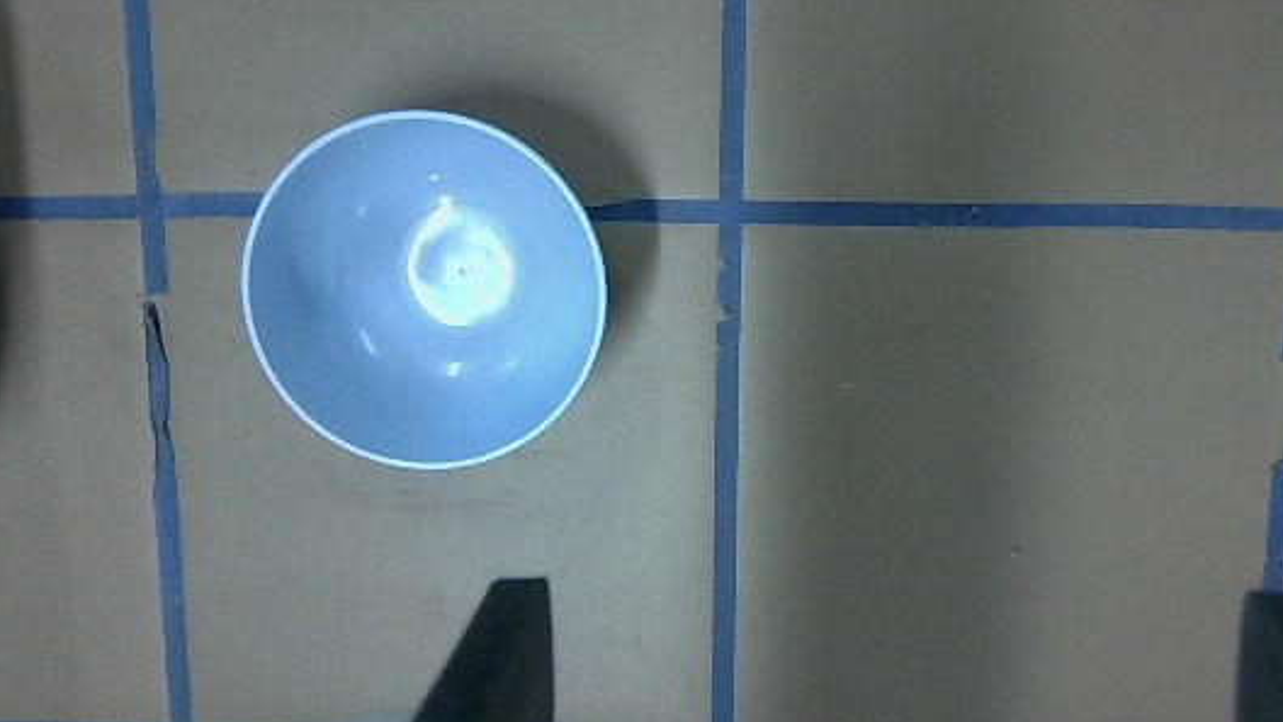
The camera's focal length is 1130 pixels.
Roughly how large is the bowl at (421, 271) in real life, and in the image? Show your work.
Real size: about 13.4 cm
Edges: (241, 290), (603, 290)
Size in the image = 603 - 241 = 362 px
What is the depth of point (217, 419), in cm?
48.4
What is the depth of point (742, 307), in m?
0.47
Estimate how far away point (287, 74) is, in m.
0.46
